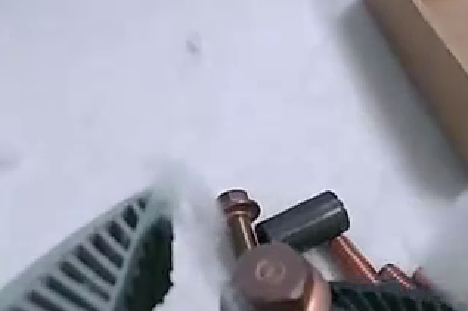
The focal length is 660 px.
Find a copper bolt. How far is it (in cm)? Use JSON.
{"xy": [276, 294], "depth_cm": 12.3}
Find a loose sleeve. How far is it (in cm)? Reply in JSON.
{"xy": [301, 220], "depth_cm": 26.5}
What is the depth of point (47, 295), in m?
0.096
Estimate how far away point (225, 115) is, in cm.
33.5
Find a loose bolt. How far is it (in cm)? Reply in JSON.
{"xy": [239, 208], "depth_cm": 28.0}
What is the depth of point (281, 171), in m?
0.307
